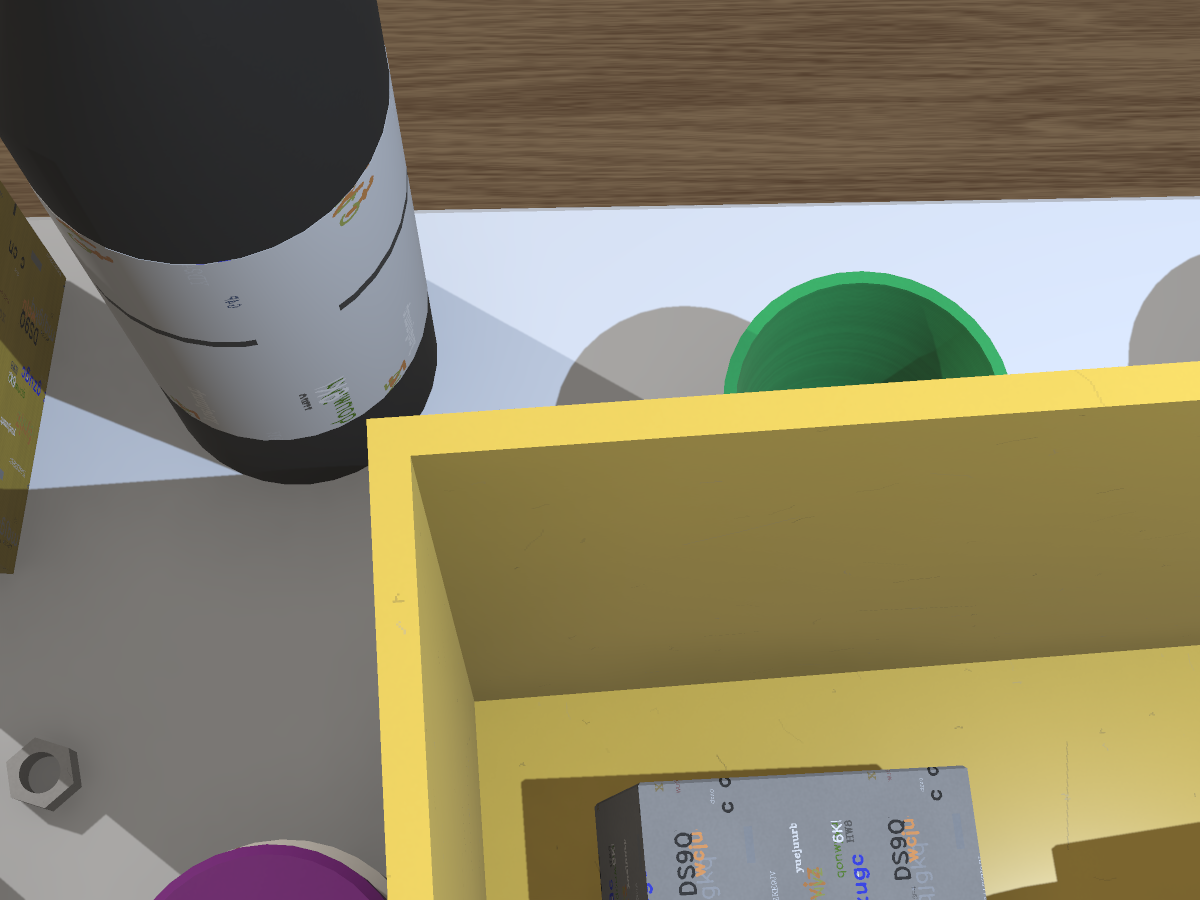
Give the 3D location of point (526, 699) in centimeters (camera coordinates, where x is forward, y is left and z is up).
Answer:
(45.6, 1.9, -6.6)

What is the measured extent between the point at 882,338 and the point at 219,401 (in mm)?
163

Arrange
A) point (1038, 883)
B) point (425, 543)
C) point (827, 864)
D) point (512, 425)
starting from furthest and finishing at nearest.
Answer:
point (1038, 883), point (827, 864), point (425, 543), point (512, 425)

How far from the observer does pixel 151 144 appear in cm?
29.2

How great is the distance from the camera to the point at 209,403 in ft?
1.365

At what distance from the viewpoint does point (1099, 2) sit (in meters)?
1.573

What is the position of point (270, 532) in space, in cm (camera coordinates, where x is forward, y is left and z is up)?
(47.1, 9.0, -2.3)

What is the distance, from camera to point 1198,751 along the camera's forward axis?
0.456 meters

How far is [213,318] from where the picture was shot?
0.359m

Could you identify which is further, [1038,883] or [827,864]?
[1038,883]

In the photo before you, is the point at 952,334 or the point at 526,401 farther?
the point at 526,401

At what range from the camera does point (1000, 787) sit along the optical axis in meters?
0.452

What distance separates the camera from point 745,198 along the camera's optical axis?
4.931 feet

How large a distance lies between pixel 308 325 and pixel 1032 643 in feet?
0.663

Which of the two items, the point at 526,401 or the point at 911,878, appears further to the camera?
the point at 526,401

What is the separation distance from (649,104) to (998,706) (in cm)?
113.5

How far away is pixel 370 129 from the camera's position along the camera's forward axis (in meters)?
0.332

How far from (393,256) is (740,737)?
0.161 metres

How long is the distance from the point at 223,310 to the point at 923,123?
1.258 metres

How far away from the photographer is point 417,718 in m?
0.237

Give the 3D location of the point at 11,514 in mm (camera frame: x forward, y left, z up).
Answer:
(459, 157, -17)

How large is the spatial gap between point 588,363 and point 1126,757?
0.593ft

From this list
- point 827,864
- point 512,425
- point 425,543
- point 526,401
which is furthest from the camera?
point 526,401
